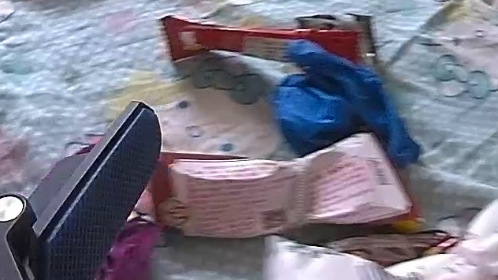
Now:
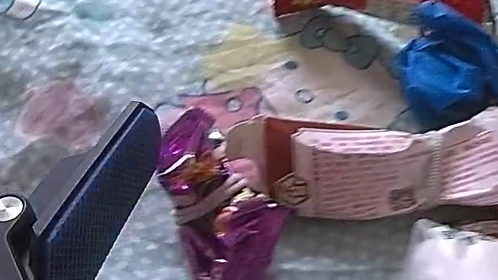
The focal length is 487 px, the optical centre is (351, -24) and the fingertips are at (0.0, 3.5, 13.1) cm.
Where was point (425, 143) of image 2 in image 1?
[289, 169]
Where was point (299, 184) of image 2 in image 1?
[179, 207]
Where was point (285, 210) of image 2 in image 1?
[167, 230]
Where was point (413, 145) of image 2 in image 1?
[278, 171]
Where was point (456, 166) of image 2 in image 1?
[322, 188]
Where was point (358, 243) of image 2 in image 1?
[239, 258]
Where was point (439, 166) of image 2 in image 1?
[305, 189]
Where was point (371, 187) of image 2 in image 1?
[243, 209]
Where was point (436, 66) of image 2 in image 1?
[304, 99]
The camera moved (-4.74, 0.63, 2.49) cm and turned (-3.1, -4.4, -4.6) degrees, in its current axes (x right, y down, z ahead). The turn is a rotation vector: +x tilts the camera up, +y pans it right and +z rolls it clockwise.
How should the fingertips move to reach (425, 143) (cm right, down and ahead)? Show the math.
Match in image 1: (289, 169)
Lens distortion: too large to triangulate
Estimated depth: about 18.4 cm
Right of the camera: about 2.9 cm
Down from the camera: about 6.6 cm
Offset = (right, down, depth) - fingertips = (2.9, 6.6, 18.4) - (0.0, 3.5, 13.1) = (2.9, 3.1, 5.3) cm
Between the fingers? no
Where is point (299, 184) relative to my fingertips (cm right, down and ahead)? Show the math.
Match in image 1: (179, 207)
Lens distortion: too large to triangulate
Estimated depth: about 16.8 cm
Right of the camera: about -1.9 cm
Down from the camera: about 7.7 cm
Offset = (right, down, depth) - fingertips = (-1.9, 7.7, 16.8) - (0.0, 3.5, 13.1) = (-1.9, 4.2, 3.7) cm
Between the fingers? no
